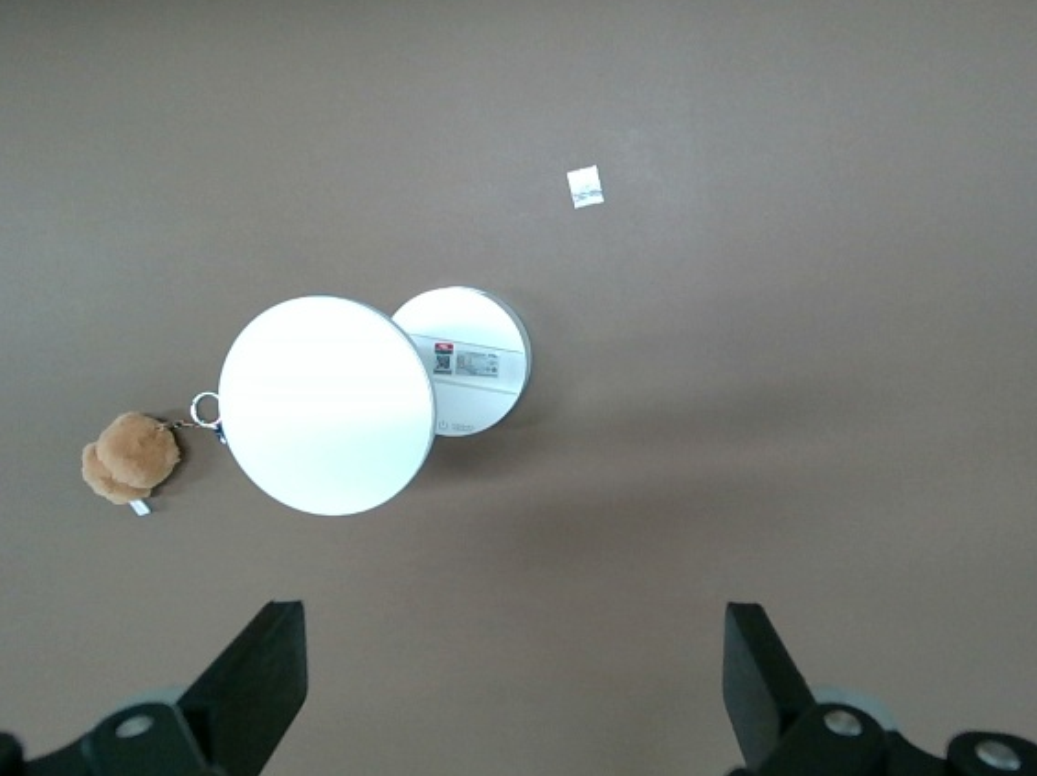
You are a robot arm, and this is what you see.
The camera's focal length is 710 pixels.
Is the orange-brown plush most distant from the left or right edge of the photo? Right.
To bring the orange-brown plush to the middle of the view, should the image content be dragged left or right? Right.
